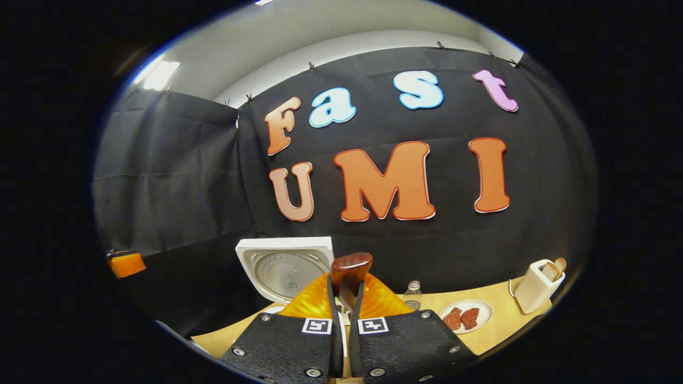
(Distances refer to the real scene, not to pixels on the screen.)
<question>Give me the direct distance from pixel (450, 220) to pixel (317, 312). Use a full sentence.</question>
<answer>Measured point to point, pixel (450, 220) and pixel (317, 312) are 23.6 inches apart.</answer>
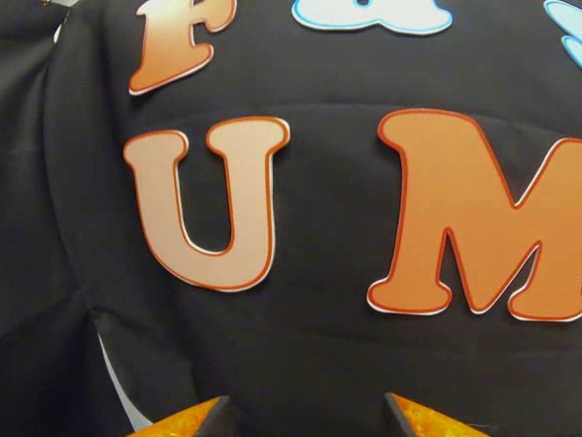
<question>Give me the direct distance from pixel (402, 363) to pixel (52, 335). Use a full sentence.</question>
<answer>Measured point to point, pixel (402, 363) and pixel (52, 335) are 27.3 inches apart.</answer>
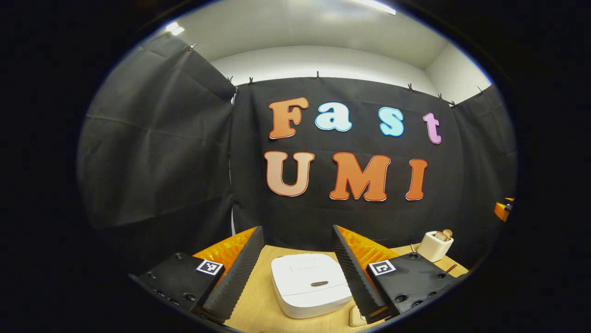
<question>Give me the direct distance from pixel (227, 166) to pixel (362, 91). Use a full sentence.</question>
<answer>Measured point to point, pixel (227, 166) and pixel (362, 91) are 43.4 inches apart.</answer>
